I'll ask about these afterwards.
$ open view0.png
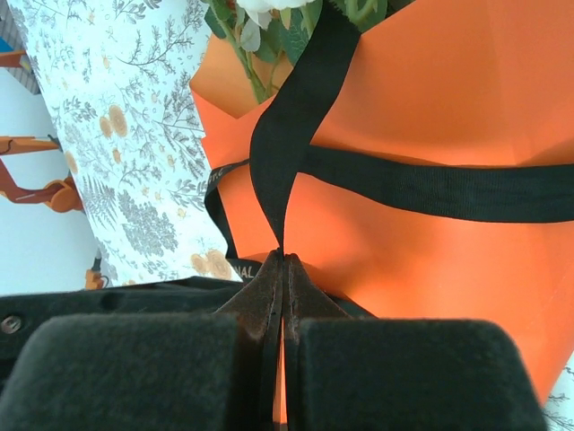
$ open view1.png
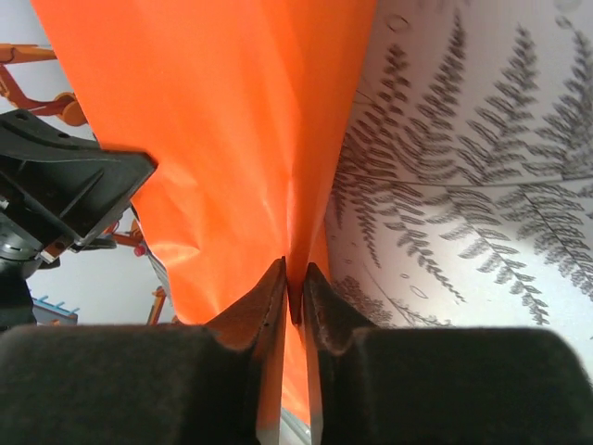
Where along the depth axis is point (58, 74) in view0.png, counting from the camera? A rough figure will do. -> 495 millimeters from the camera.
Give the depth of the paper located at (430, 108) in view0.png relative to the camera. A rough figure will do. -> Close to 147 millimeters.
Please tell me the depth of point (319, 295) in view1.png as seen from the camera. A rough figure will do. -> 103 millimeters from the camera.
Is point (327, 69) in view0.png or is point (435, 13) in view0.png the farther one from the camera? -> Point (327, 69) in view0.png is farther.
